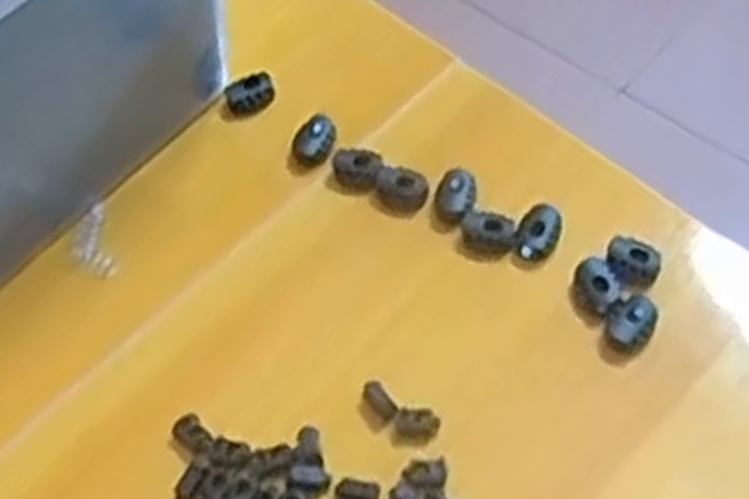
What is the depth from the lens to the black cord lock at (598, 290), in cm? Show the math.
Edges: (580, 261), (611, 309)
Real size across the line of sight ≈ 2.2 cm
Size in pixels = sqrt((611 - 580)^2 + (309 - 261)^2) = 57 px
Focal length ≈ 1150 px
Distance = focal length * real size / size in pixels = 1150 * 2.2 / 57 = 44.4 cm
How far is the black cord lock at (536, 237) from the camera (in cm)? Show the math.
Edges: (539, 203), (538, 262)
Real size across the line of sight ≈ 2.4 cm
Size in pixels = sqrt((539 - 538)^2 + (262 - 203)^2) = 59 px
Distance = focal length * real size / size in pixels = 1150 * 2.4 / 59 = 46.8 cm
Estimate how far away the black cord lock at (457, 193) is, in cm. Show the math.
Edges: (455, 168), (455, 225)
Real size across the line of sight ≈ 2.4 cm
Size in pixels = 225 - 168 = 57 px
Distance = focal length * real size / size in pixels = 1150 * 2.4 / 57 = 48.4 cm
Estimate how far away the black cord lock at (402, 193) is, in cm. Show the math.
Edges: (374, 189), (429, 189)
Real size across the line of sight ≈ 2.3 cm
Size in pixels = 429 - 374 = 55 px
Distance = focal length * real size / size in pixels = 1150 * 2.3 / 55 = 48.1 cm
